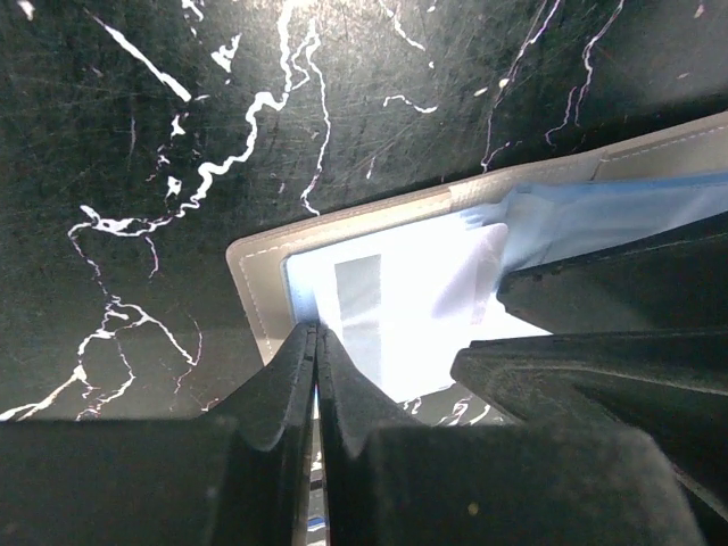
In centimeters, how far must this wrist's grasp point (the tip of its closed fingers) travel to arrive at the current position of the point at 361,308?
1.6

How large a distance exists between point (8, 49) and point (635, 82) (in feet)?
0.438

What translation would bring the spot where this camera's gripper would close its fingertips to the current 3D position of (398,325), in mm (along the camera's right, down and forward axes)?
(26, -2, 14)

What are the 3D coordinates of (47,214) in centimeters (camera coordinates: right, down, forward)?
(-6.3, -1.2, 9.2)

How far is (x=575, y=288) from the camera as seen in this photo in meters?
0.152

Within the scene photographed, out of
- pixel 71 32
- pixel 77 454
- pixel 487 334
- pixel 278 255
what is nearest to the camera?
pixel 77 454

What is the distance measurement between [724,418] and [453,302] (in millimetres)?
77

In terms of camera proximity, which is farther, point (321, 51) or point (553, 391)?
point (553, 391)

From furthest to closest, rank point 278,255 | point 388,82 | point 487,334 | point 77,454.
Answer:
point 487,334 → point 278,255 → point 388,82 → point 77,454

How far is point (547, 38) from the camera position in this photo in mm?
106

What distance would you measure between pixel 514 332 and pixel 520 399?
5.4 cm

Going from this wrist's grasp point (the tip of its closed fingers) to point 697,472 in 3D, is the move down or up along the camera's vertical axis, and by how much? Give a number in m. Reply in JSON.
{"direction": "down", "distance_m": 0.023}

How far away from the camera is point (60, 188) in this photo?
3.51 inches

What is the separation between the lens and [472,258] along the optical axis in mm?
150

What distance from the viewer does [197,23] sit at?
7.8 centimetres

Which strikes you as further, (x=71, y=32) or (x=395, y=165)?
(x=395, y=165)

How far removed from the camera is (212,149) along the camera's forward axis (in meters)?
0.096

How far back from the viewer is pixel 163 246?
0.109m

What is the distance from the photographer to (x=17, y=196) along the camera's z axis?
87 mm

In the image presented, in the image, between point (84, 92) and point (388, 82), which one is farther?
point (388, 82)

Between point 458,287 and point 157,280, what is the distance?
0.297 ft

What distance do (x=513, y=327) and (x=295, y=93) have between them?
124mm

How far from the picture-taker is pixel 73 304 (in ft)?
0.367

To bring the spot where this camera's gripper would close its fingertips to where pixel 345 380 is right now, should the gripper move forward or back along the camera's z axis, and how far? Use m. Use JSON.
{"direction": "back", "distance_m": 0.049}

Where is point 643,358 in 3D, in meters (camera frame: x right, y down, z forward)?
(0.057, 0.018, 0.105)

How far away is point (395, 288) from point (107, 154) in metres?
0.087

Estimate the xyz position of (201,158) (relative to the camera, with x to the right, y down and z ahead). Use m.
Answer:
(-0.033, -0.023, 0.096)
